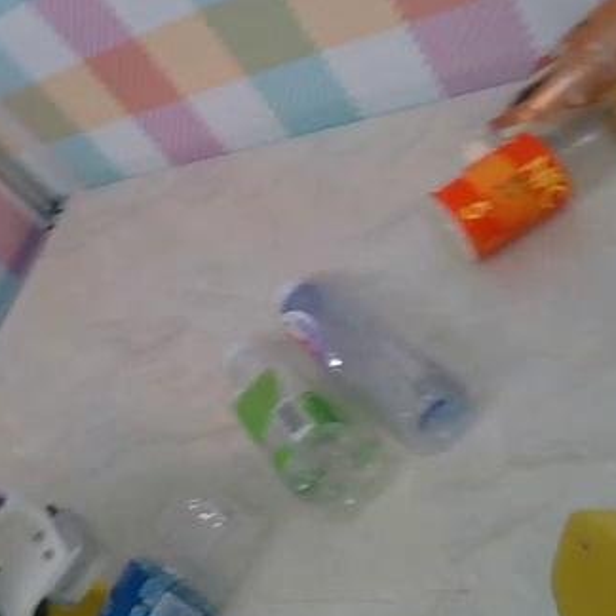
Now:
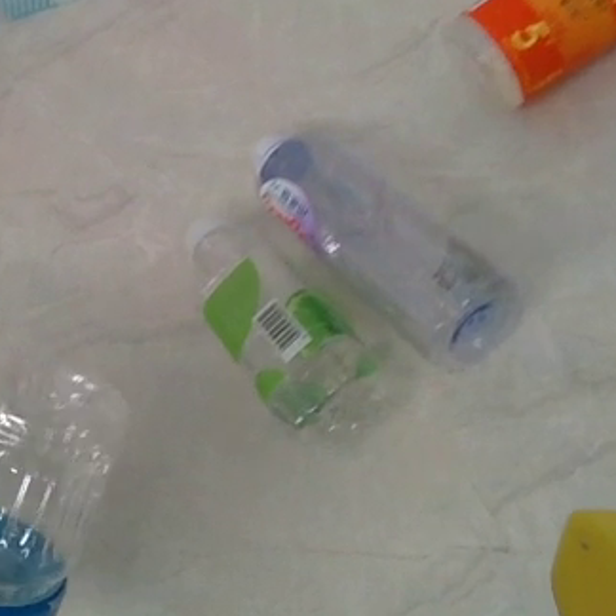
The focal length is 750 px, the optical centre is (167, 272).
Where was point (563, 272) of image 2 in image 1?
[508, 383]
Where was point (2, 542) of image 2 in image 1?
moved
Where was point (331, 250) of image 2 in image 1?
[334, 364]
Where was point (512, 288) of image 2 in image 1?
[469, 392]
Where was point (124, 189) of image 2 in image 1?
[176, 322]
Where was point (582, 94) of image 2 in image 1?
[523, 253]
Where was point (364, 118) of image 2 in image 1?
[365, 270]
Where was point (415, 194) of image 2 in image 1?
[401, 326]
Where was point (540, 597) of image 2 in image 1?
out of view
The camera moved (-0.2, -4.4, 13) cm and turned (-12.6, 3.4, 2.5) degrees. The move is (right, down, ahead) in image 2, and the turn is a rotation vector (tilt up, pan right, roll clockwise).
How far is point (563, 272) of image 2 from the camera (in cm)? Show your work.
In image 1: (508, 383)
Lens distortion: small
Without the rotation = (508, 383) rotated by (12.6, -3.4, -2.5) degrees = (455, 203)
Disparity in x = 455 - 563 = -108 px
Pixels from centre = 455 - 167 = 288 px
Depth = (focal length * move right - pixels from centre * move ahead) / disparity = (750 * (-0.2) - 288 * 13) / (-108) = (-150 - 3744) / (-108) = -3894 / (-108) = 36.1 cm
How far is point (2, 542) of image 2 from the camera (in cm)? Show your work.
In image 1: it moved, so can't triangulate
Depth: about 27.0 cm
